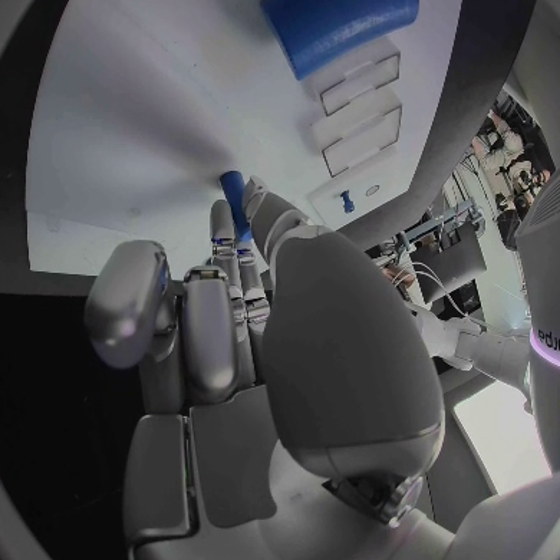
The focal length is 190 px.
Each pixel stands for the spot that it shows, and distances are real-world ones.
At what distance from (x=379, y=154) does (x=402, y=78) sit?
0.262ft

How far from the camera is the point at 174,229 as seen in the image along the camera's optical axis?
0.17 metres

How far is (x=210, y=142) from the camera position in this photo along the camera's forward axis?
0.11 meters

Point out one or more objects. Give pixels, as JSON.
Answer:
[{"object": "cylinder", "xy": [343, 6]}]

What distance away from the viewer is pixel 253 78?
0.08 m

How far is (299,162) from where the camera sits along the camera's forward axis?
15.7 cm

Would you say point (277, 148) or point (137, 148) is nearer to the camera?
point (137, 148)

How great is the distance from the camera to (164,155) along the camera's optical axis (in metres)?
0.10

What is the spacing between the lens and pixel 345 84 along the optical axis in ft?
0.28

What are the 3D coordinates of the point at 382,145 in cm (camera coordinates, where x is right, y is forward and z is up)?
(8.7, 13.5, 9.1)

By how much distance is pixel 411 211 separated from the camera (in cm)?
44.5

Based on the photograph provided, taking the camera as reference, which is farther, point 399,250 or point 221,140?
point 399,250

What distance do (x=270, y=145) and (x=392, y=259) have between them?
1576mm

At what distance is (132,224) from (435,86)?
282mm

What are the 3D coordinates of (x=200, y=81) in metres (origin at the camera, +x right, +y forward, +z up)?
(-0.041, 0.072, 0.079)

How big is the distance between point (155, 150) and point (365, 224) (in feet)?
1.36

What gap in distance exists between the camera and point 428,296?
1173 mm

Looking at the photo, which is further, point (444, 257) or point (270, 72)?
point (444, 257)
